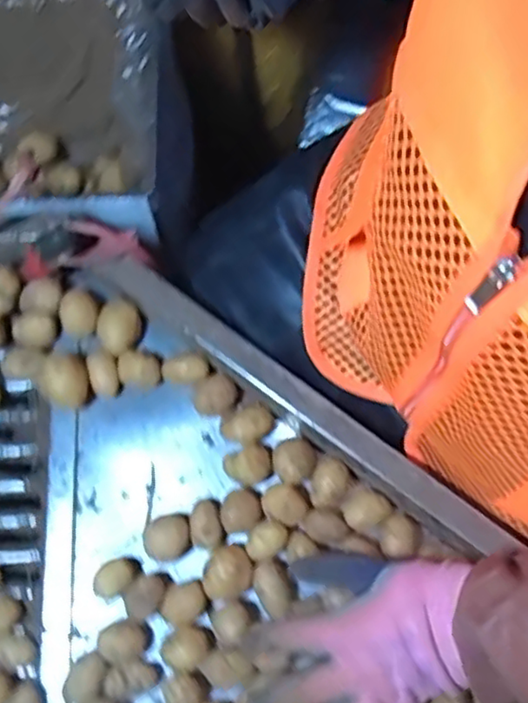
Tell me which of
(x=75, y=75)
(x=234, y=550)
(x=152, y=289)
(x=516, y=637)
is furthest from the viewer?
(x=75, y=75)

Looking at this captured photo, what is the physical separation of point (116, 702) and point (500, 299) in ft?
1.345

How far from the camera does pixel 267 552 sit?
499 mm

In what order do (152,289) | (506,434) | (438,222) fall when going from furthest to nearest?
(152,289)
(506,434)
(438,222)

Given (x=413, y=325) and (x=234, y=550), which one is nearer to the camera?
(x=413, y=325)

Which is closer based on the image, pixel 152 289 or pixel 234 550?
pixel 234 550

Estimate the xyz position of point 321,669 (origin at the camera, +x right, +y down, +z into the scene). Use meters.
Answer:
(0.039, 0.221, 0.418)

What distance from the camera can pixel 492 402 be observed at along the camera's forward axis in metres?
0.309

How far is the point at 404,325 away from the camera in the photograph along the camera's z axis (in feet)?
1.159

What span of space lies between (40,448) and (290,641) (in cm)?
27.2

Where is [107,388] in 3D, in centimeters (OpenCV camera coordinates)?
(-14.2, 3.7, 55.6)

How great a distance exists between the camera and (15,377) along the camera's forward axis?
1.841 ft

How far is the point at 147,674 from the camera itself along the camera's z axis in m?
0.478

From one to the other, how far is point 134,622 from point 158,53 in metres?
0.519

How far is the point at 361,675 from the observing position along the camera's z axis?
41.0 centimetres

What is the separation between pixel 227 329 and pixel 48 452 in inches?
7.59

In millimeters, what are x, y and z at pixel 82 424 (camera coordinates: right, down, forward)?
(-163, 68, 547)

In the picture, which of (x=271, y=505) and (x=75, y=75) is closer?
(x=271, y=505)

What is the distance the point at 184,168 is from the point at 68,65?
0.725ft

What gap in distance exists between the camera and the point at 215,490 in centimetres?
53.8

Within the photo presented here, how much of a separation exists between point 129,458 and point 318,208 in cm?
26.1

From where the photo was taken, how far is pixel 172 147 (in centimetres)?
64.1

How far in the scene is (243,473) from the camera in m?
0.522
